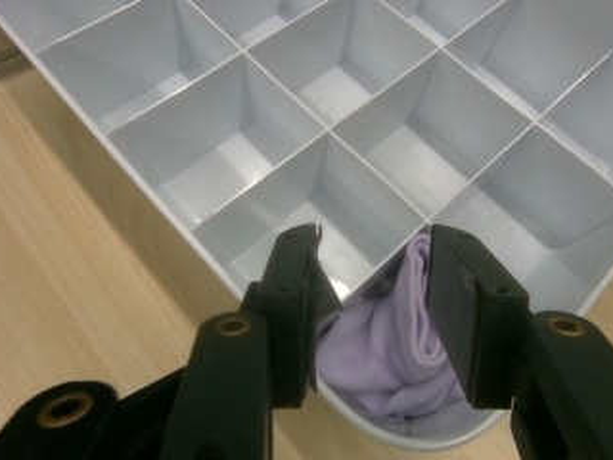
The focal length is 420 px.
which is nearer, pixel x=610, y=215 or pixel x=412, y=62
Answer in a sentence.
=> When pixel x=610, y=215 and pixel x=412, y=62 are compared by distance to the camera, the closer is pixel x=610, y=215.
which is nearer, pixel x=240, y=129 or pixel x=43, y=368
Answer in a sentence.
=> When pixel x=240, y=129 and pixel x=43, y=368 are compared by distance to the camera, the closer is pixel x=43, y=368.
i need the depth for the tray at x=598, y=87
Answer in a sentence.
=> In this image, the depth of the tray at x=598, y=87 is roughly 229 mm.
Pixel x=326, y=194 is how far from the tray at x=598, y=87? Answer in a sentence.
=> The direct distance between the tray at x=598, y=87 and pixel x=326, y=194 works out to 170 mm.
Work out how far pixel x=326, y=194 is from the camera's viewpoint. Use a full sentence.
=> The distance from the camera to pixel x=326, y=194 comes out to 234 mm.
